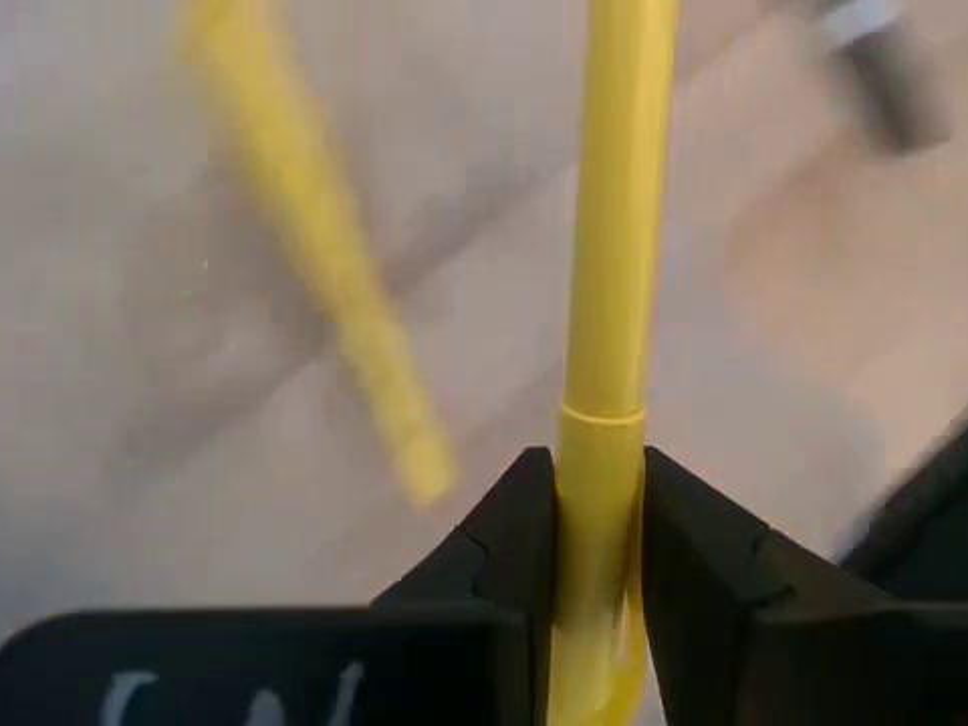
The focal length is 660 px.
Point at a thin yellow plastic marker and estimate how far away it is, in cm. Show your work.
Pixel: (614, 303)
Edge pixels: (564, 360), (645, 364)
Size in the image = sqrt((645 - 564)^2 + (364 - 360)^2) = 81 px
Real size: about 1.1 cm
Distance from the camera = focal length * real size / size in the image = 660 * 1.1 / 81 = 9.0 cm
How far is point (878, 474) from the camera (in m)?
0.282
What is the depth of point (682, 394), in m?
0.231
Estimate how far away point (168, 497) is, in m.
0.175
